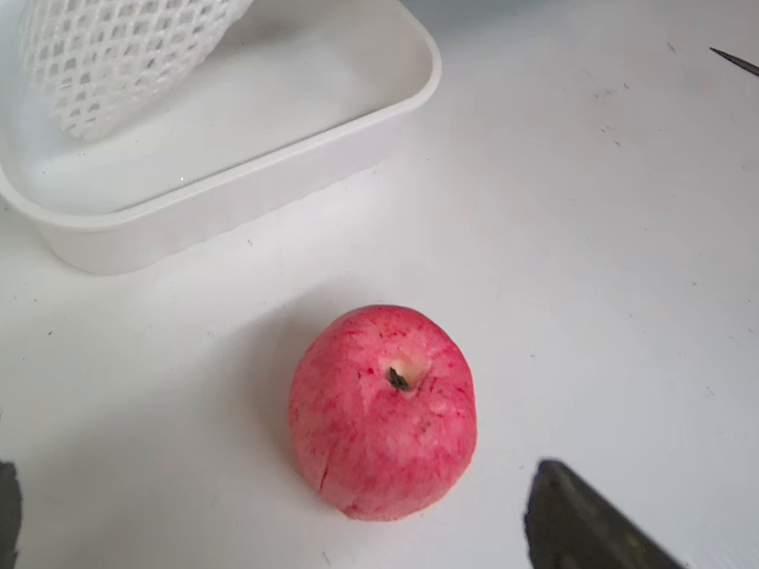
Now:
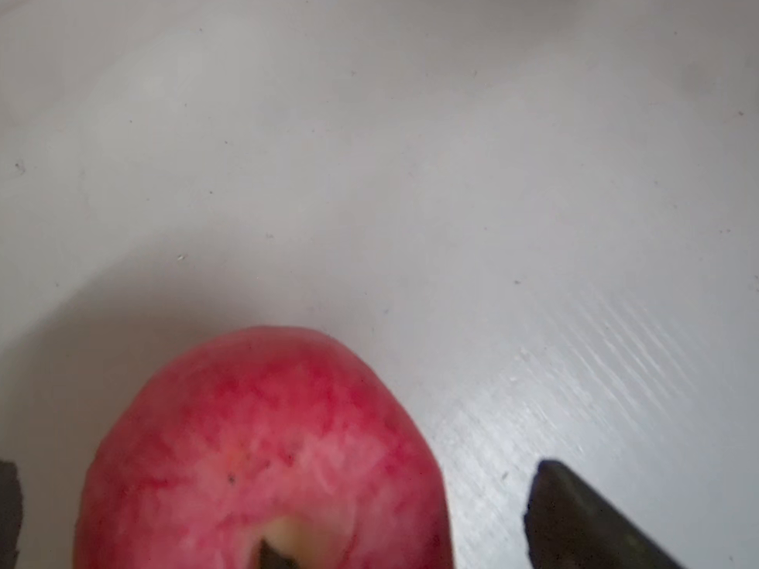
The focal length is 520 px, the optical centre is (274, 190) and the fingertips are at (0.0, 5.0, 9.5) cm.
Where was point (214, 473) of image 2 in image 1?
[374, 332]
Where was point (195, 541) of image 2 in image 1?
[366, 353]
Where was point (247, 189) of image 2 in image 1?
[369, 272]
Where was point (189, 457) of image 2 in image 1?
[364, 325]
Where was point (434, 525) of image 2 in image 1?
[466, 380]
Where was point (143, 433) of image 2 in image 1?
[342, 321]
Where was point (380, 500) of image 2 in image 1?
[441, 360]
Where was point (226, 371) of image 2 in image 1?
[376, 307]
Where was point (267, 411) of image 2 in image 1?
[395, 317]
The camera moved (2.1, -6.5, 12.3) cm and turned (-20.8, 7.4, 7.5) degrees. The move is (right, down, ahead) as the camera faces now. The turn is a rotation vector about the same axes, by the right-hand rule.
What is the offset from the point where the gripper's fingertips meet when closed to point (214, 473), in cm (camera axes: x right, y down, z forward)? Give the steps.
Same point in image 1: (374, 332)
Lens distortion: small
Corrected for the turn = (374, 332) rotated by (20.8, -7.4, -7.5) degrees = (308, 130)
Disparity in y = 130 - 473 = -343 px
Pixels from centre = 130 - 190 = -60 px
Depth = (focal length * move down - pixels from centre * move ahead) / disparity = (520 * (-6.5) - (-60) * 12.3) / (-343) = (-3380 - (-738)) / (-343) = -2642 / (-343) = 7.7 cm
Right of the camera: about -0.9 cm
Down from the camera: about 3.9 cm
Offset = (right, down, depth) - fingertips = (-0.9, 3.9, 7.7) - (0.0, 5.0, 9.5) = (-0.9, -1.1, -1.8) cm
If I closed now, would that point be between the fingertips? no
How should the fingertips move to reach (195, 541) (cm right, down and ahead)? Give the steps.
Same point in image 1: (366, 353)
Lens distortion: small
Corrected for the turn = (366, 353) rotated by (20.8, -7.4, -7.5) degrees = (302, 150)
Disparity in y = 150 - 541 = -391 px
Pixels from centre = 150 - 190 = -40 px
Depth = (focal length * move down - pixels from centre * move ahead) / disparity = (520 * (-6.5) - (-40) * 12.3) / (-391) = (-3380 - (-492)) / (-391) = -2888 / (-391) = 7.4 cm
Right of the camera: about -1.1 cm
Down from the camera: about 4.7 cm
Offset = (right, down, depth) - fingertips = (-1.1, 4.7, 7.4) - (0.0, 5.0, 9.5) = (-1.1, -0.3, -2.1) cm
If I closed now, would that point be between the fingertips? maybe
